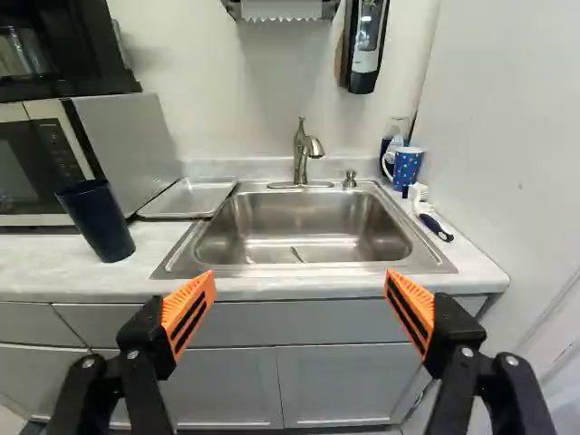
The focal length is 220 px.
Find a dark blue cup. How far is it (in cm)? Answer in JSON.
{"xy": [98, 223], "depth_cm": 43.4}
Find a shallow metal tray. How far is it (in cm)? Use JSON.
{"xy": [187, 198], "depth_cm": 76.1}
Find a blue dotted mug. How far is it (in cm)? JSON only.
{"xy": [408, 166], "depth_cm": 73.8}
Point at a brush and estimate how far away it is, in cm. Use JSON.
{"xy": [430, 217], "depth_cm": 58.5}
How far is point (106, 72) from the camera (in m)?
0.540
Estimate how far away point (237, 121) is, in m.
0.834
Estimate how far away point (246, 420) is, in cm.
75.4
